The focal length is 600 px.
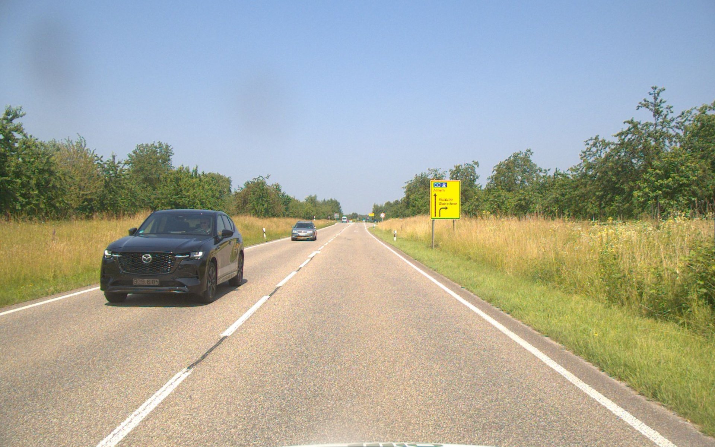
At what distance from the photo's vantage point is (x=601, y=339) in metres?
7.28

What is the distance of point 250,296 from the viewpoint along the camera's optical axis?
12.1 metres

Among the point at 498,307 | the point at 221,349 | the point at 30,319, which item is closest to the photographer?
the point at 221,349

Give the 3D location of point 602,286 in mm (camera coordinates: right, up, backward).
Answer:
(4648, -1225, -11667)

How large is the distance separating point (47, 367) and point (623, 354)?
241 inches

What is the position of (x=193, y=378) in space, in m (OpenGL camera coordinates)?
(-1.67, -1.48, -5.91)

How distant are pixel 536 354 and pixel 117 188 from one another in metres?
58.6

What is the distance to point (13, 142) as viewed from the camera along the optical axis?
32662 mm

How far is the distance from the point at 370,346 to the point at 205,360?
6.55 feet

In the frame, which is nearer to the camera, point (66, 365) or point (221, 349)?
point (66, 365)

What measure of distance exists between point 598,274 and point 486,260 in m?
8.95

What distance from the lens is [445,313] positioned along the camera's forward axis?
1019 centimetres

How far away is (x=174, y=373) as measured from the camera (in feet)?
19.9

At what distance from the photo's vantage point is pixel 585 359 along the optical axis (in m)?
6.99

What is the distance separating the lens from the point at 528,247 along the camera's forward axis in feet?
55.8

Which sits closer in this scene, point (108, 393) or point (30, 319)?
point (108, 393)

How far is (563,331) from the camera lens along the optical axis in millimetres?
8164

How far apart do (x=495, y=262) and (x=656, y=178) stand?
14035 millimetres

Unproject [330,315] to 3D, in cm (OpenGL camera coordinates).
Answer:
(-54, -150, -992)

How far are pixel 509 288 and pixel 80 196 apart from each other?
46.8m

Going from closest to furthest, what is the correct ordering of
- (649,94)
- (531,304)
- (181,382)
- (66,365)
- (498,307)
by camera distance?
(181,382) → (66,365) → (531,304) → (498,307) → (649,94)

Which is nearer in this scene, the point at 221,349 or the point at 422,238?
the point at 221,349

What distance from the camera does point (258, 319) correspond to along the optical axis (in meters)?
9.39
